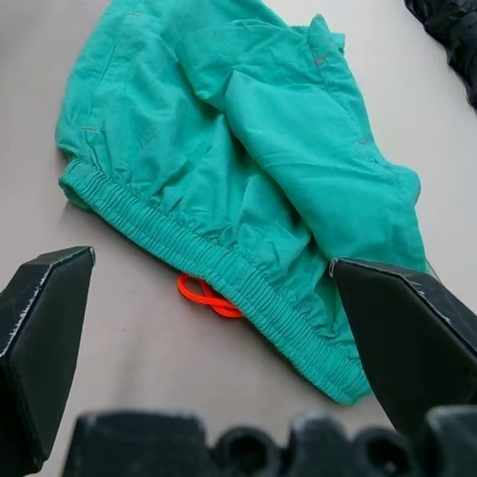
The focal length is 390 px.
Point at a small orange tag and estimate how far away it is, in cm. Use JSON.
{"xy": [206, 295], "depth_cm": 22.5}
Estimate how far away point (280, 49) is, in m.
0.333
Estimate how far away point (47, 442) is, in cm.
6.7
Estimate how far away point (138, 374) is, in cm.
20.3
